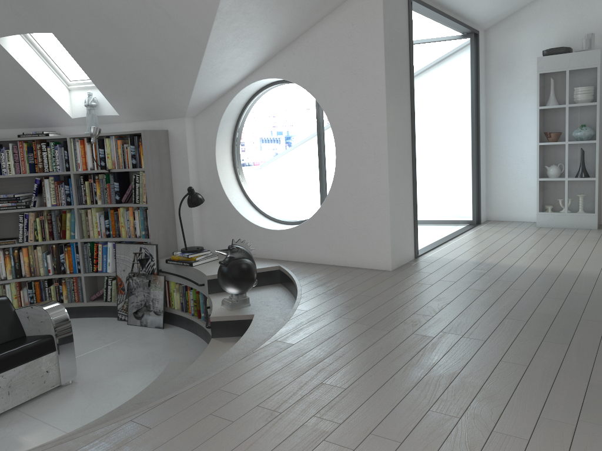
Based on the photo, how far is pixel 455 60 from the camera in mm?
27138

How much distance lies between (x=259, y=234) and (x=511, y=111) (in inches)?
145

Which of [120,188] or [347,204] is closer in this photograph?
[347,204]

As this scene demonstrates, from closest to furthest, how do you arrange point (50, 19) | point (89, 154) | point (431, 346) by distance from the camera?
1. point (431, 346)
2. point (50, 19)
3. point (89, 154)

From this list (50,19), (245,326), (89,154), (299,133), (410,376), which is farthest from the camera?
(299,133)

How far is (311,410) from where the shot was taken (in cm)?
220

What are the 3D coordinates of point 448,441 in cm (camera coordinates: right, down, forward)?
(54, 85, 192)

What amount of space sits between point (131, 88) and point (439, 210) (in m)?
24.5

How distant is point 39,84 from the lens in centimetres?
532

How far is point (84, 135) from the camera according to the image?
5640 mm

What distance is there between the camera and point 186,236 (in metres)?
5.71

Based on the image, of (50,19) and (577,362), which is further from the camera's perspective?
(50,19)

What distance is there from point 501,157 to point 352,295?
3.89 meters

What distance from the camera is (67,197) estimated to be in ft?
19.0

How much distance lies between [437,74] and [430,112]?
6.46 feet

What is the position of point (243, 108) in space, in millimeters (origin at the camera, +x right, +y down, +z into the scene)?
(-608, -1078, 5527)

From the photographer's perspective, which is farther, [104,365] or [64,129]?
[64,129]

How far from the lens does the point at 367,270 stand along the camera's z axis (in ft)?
15.0

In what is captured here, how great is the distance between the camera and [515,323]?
121 inches

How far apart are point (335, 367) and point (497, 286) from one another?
71.7 inches

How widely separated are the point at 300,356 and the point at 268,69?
3066 millimetres

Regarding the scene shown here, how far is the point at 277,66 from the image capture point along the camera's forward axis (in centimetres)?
489

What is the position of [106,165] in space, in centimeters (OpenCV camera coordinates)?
(-213, -48, 570)
